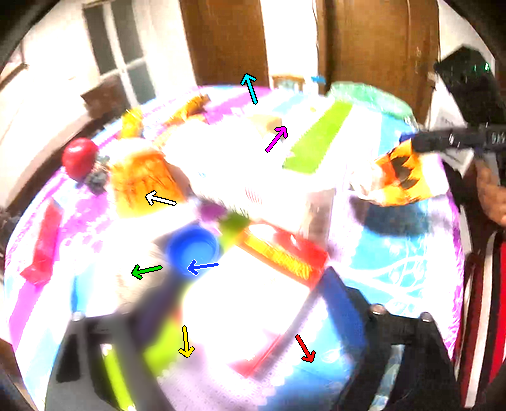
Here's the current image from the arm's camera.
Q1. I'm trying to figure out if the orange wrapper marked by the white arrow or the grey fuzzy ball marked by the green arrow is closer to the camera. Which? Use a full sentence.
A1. Of the orange wrapper marked by the white arrow and the grey fuzzy ball marked by the green arrow, the camera is closer to the grey fuzzy ball.

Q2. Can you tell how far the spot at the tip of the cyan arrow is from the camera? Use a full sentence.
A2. The spot at the tip of the cyan arrow lies at roughly 1.484 m from the camera.

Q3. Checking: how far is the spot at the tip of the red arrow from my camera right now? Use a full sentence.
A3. The z-distance from the camera to the spot at the tip of the red arrow is 0.083 m.

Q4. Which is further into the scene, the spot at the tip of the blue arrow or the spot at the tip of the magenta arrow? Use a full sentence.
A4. Comparing the spot at the tip of the magenta arrow and the spot at the tip of the blue arrow, the more distant object is the spot at the tip of the magenta arrow.

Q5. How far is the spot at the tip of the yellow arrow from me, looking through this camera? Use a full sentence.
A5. Along the camera's viewing axis, the spot at the tip of the yellow arrow is 0.090 m out.

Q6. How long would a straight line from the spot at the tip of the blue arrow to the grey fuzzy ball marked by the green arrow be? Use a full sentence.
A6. The vector from the spot at the tip of the blue arrow to the grey fuzzy ball marked by the green arrow has a length of 0.043 m.

